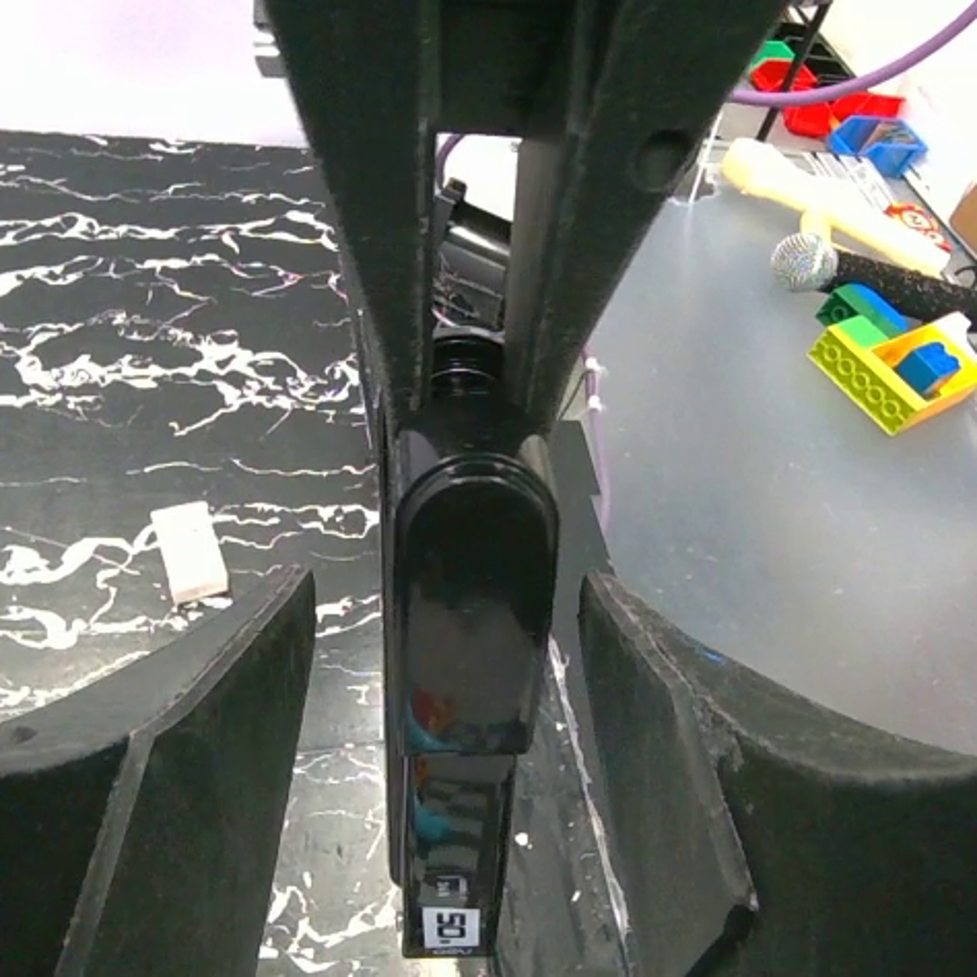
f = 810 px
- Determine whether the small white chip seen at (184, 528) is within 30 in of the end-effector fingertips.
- Yes
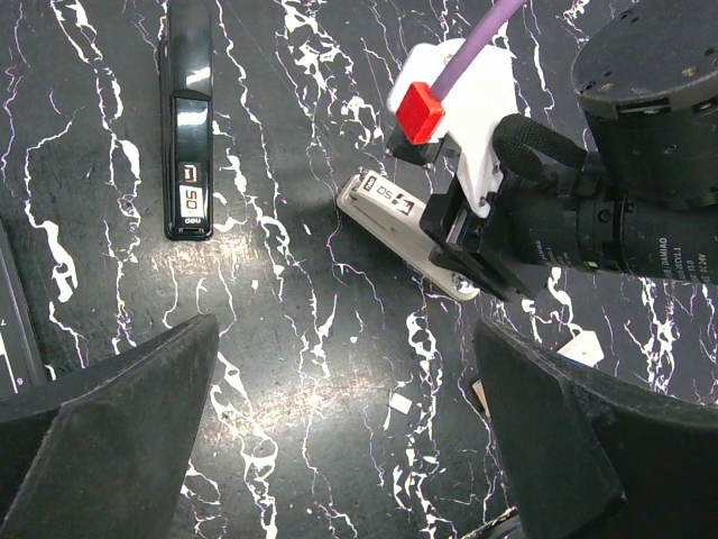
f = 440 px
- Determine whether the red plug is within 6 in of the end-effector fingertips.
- Yes
